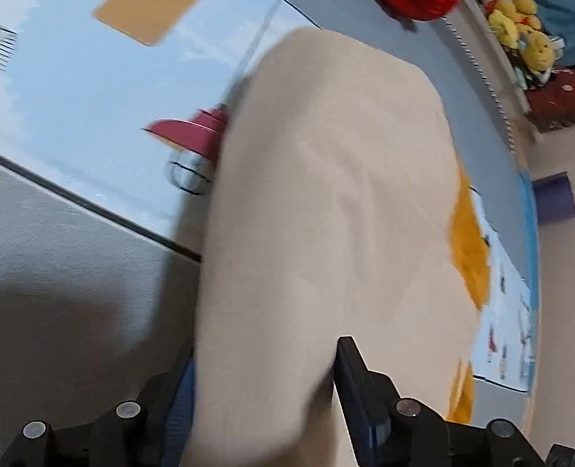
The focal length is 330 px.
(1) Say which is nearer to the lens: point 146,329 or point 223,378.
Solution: point 223,378
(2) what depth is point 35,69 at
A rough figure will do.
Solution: 14cm
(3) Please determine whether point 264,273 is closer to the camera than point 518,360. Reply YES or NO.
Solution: YES
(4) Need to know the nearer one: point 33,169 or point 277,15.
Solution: point 33,169
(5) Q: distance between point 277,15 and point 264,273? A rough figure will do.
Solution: 31cm
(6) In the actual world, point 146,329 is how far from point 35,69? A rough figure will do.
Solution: 17cm
